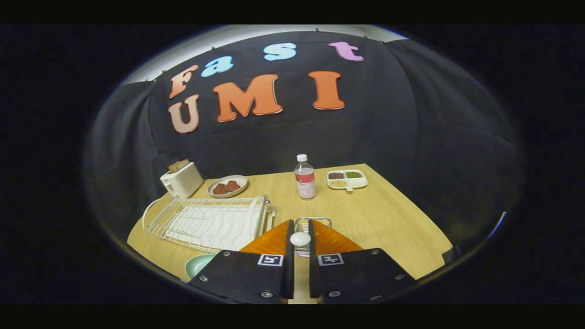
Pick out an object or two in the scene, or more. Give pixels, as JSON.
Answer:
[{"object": "white spoon", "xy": [300, 238]}]

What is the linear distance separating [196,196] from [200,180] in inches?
5.31

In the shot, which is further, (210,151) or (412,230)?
(210,151)

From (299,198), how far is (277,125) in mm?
402

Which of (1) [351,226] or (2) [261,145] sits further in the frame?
(2) [261,145]

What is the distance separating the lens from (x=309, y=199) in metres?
0.503

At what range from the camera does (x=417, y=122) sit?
0.590 m

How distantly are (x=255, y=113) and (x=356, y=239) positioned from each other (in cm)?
69.7

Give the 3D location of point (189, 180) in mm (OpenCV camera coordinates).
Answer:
(-500, 55, 569)

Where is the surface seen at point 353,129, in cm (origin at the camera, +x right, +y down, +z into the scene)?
(27.8, -23.2, 67.1)

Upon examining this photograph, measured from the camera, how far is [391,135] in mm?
664

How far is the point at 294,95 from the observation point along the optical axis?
1.963 feet

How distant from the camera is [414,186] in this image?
764mm

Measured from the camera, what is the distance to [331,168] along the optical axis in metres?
0.735

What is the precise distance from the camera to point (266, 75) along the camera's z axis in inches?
21.44

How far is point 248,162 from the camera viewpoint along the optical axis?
0.778 metres

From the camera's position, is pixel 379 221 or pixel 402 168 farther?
pixel 402 168

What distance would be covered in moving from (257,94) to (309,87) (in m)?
0.243
